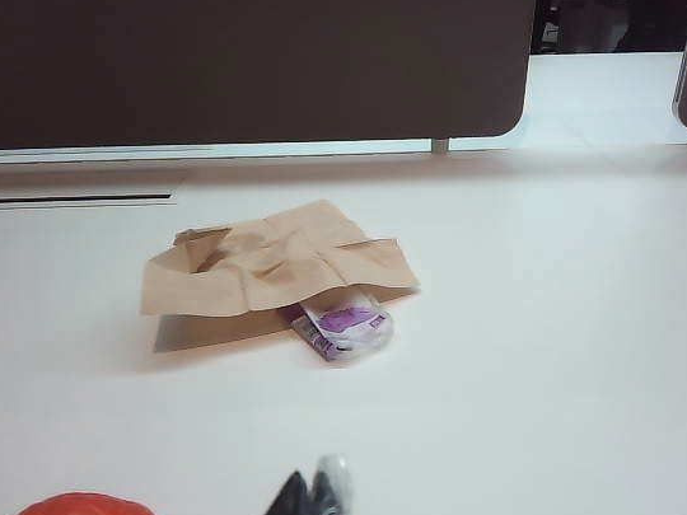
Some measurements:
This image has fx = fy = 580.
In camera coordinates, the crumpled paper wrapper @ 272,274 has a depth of 43.2 centimetres.
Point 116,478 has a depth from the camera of 30.1 centimetres.
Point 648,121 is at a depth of 85.5 centimetres.
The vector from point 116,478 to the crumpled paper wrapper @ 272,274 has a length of 17.6 centimetres.
